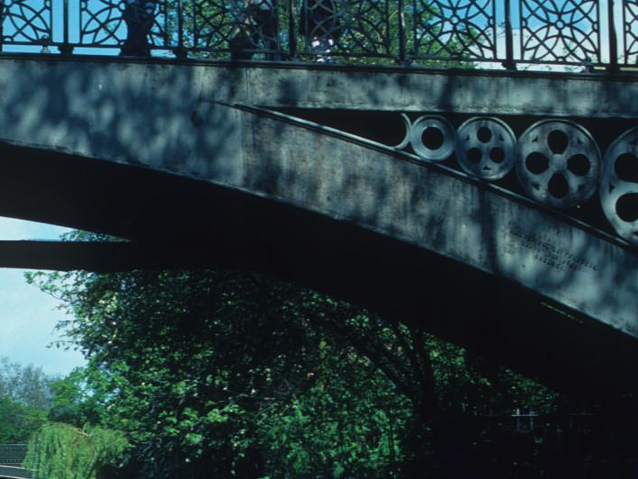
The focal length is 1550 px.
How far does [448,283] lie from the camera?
15.4 metres

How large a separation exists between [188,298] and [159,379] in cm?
356

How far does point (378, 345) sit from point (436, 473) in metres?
2.33

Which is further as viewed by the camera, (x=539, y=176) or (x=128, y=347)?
(x=128, y=347)

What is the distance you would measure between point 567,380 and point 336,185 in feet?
15.3

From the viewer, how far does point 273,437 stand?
2401 cm

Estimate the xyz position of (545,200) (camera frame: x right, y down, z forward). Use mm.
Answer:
(2050, -352, 14241)

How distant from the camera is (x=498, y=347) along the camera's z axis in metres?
18.0

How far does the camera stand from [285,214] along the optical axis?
14.3 m

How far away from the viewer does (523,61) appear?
14435 mm

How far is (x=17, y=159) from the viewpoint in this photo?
1405 centimetres

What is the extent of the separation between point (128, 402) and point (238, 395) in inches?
126

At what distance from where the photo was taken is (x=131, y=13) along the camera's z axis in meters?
14.3

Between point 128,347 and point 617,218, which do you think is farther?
point 128,347

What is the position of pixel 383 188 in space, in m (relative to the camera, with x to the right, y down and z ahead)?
(0.58, -0.46, 14.08)

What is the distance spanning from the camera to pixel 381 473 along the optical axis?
23.5 meters

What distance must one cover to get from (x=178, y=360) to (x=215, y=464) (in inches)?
177

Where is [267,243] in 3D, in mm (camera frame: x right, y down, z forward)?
(-533, 42, 16086)

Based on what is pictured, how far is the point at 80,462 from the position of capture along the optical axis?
58979 millimetres

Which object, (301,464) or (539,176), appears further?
(301,464)

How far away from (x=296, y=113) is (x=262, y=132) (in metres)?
0.42
